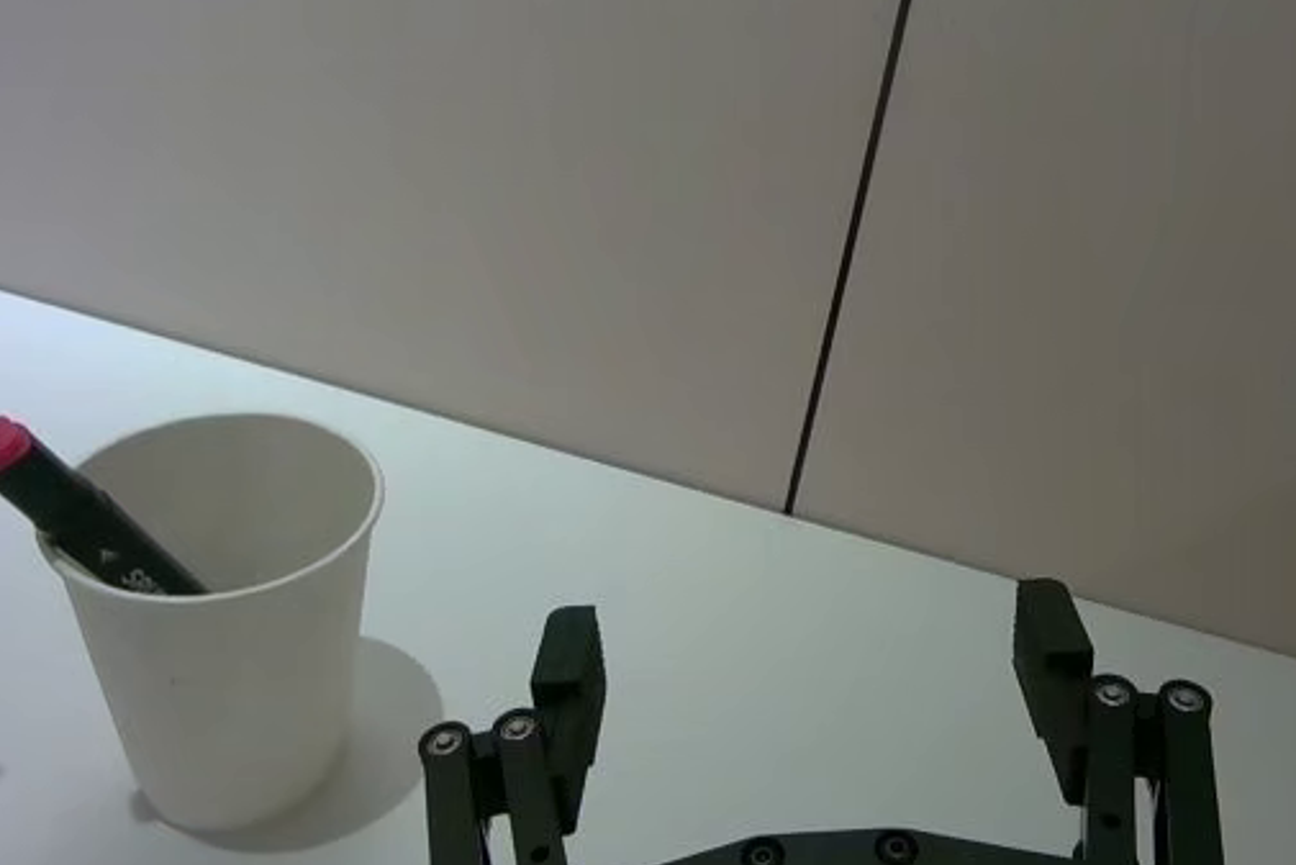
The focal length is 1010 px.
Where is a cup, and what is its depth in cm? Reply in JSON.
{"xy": [221, 684], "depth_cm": 27.9}
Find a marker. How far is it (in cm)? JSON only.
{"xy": [85, 524], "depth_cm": 26.6}
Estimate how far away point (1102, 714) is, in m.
0.15
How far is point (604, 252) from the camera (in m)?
0.48
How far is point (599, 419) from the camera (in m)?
0.53
